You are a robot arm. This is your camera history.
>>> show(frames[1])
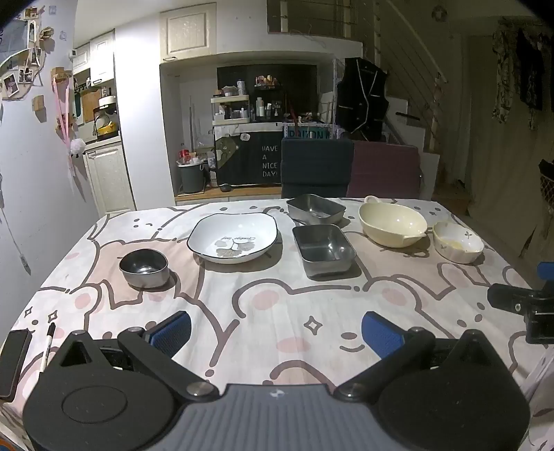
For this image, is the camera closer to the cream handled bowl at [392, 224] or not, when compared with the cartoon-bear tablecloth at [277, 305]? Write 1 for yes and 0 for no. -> 0
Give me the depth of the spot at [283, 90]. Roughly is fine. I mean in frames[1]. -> The camera is separated from the spot at [283, 90] by 2.06 m.
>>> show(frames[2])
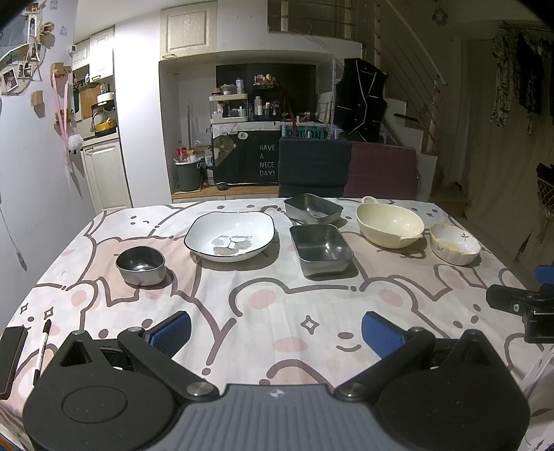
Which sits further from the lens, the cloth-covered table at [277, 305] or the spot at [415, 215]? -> Ranking the spot at [415, 215] and the cloth-covered table at [277, 305] by depth, the farther comes out as the spot at [415, 215].
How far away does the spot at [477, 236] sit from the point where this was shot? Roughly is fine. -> The distance between the lens and the spot at [477, 236] is 2.22 m.
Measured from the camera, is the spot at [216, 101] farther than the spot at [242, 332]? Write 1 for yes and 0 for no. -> 1
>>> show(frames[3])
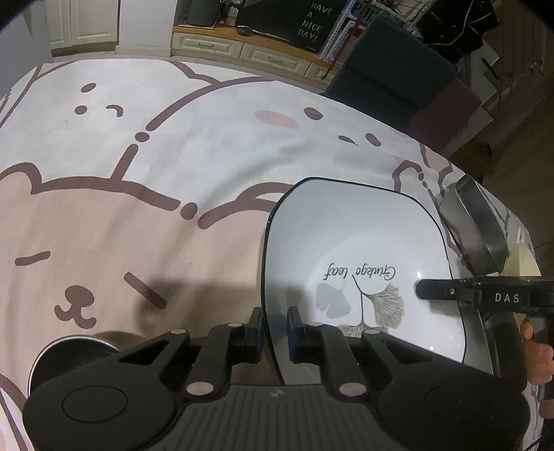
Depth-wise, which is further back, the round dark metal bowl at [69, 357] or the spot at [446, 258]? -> In terms of distance to the camera, between the round dark metal bowl at [69, 357] and the spot at [446, 258] the larger belongs to the spot at [446, 258].
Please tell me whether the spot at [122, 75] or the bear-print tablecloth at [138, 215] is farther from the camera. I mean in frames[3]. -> Depth comparison of the spot at [122, 75] and the bear-print tablecloth at [138, 215]: the farther is the spot at [122, 75].
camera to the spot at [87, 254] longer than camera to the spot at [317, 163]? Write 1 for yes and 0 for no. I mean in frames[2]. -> 0
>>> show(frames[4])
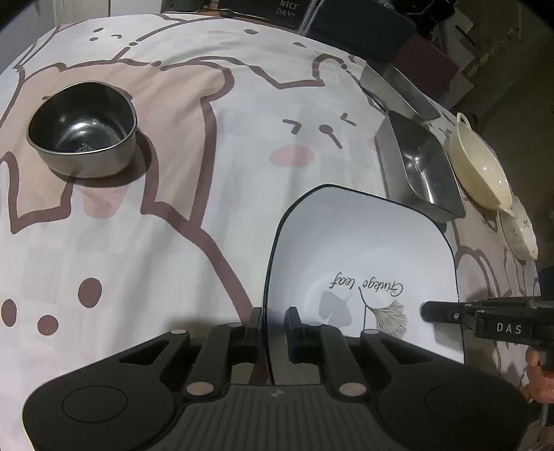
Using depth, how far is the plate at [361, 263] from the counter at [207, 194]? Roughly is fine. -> The distance of the plate at [361, 263] from the counter at [207, 194] is about 0.14 m.
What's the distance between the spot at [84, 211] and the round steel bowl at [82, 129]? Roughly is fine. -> Taking depth into account, the spot at [84, 211] and the round steel bowl at [82, 129] are 0.09 m apart.
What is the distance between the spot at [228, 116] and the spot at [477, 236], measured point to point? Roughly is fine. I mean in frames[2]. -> Straight-line distance, the spot at [228, 116] to the spot at [477, 236]: 2.85 m.
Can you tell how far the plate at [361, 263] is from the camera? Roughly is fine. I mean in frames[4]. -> The image puts the plate at [361, 263] at a depth of 0.21 m.
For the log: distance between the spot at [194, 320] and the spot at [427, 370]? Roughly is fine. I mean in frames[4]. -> Going straight from the spot at [194, 320] to the spot at [427, 370] covers 0.14 m.
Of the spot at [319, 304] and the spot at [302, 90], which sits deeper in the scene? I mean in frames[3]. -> Of the spot at [319, 304] and the spot at [302, 90], the camera is farther from the spot at [302, 90].
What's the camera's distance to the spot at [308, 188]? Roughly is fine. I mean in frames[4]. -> Along the camera's viewing axis, the spot at [308, 188] is 0.23 m out.
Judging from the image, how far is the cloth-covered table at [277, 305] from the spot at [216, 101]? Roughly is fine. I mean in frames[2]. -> Taking depth into account, the cloth-covered table at [277, 305] and the spot at [216, 101] are 2.27 m apart.
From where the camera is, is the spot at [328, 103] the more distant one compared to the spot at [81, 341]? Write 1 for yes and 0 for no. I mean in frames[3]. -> 1
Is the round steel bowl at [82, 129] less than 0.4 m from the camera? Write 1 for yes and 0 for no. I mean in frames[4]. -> 1
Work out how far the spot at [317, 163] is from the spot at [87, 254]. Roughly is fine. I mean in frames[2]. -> In the real scene, the spot at [317, 163] and the spot at [87, 254] are separated by 1.17 m, point to point.
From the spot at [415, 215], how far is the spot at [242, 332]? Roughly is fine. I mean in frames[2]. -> Between the spot at [415, 215] and the spot at [242, 332], the distance is 0.52 m.
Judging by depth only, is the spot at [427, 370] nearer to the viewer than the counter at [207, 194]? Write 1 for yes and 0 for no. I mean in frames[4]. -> 1
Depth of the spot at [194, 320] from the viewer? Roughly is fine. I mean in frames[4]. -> The image puts the spot at [194, 320] at a depth of 0.17 m.
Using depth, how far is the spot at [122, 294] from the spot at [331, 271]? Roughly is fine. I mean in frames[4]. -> The distance of the spot at [122, 294] from the spot at [331, 271] is about 0.16 m.
